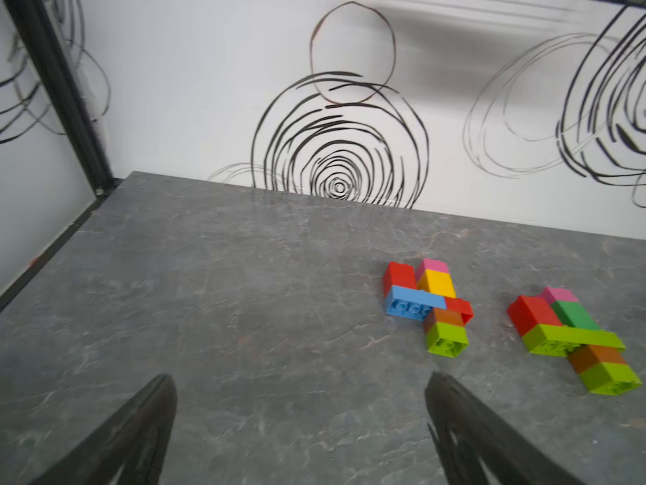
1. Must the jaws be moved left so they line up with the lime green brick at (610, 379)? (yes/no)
no
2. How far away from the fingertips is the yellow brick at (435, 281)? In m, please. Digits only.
0.310
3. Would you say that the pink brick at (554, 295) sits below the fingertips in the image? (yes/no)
no
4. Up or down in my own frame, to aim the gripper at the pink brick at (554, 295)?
down
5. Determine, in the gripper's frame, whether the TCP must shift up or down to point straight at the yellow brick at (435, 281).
down
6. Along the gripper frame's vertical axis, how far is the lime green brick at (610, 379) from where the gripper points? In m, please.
0.157 down
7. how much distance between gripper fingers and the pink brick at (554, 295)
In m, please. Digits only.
0.424
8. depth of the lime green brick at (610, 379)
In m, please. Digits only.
0.283
